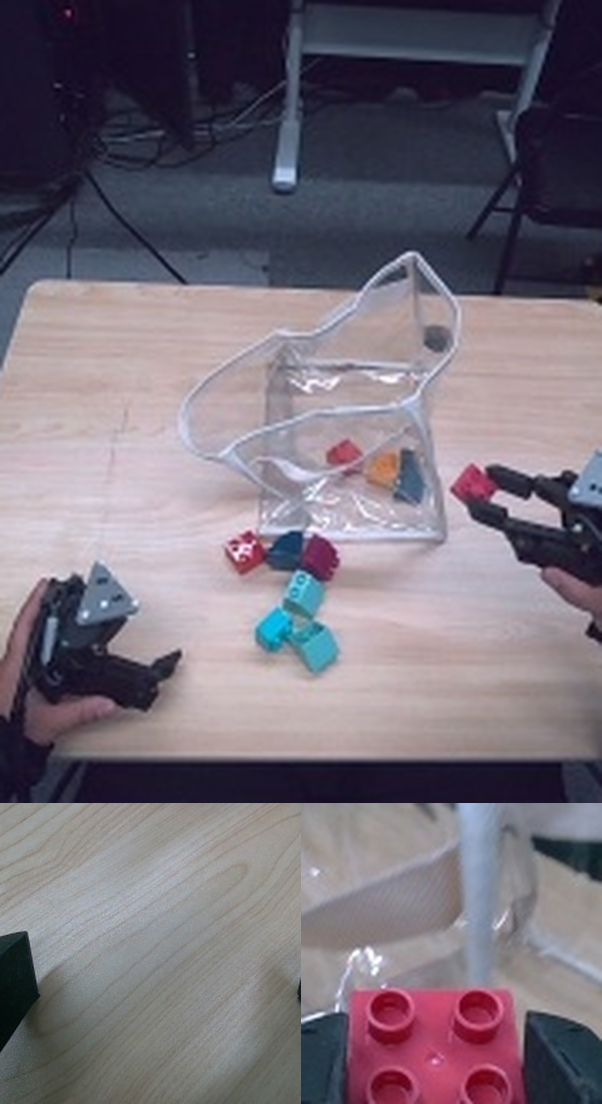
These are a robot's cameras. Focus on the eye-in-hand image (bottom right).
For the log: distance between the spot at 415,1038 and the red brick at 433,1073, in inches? 0.4 in
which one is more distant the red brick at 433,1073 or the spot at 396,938 The spot at 396,938
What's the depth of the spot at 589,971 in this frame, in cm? 42.1 cm
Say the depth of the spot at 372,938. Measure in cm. 20.6 cm
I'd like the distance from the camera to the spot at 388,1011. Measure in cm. 11.5 cm
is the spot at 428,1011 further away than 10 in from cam No
